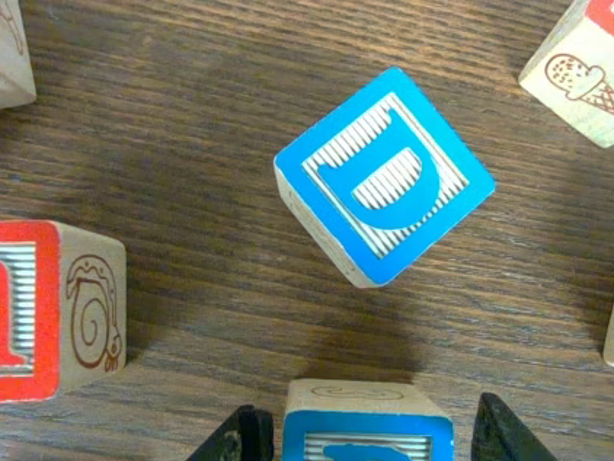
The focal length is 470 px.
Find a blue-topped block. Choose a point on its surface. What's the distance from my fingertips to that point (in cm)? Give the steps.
Where the fingertips would meet: at (350, 429), depth: about 9.5 cm
Blue-topped block: at (381, 176), depth: about 8.6 cm
Ahead = object depth - fingertip depth = 8.6 - 9.5 = -0.9 cm
Right of the fingertips: about 0.6 cm
Down from the fingertips: about -4.9 cm
Straight-line distance = sqrt(ahead^2 + right^2 + down^2) = sqrt((-0.9)^2 + 0.6^2 + (-4.9)^2) = 5.0 cm
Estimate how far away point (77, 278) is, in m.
0.086
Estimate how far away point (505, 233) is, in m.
0.120
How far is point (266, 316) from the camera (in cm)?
11.2
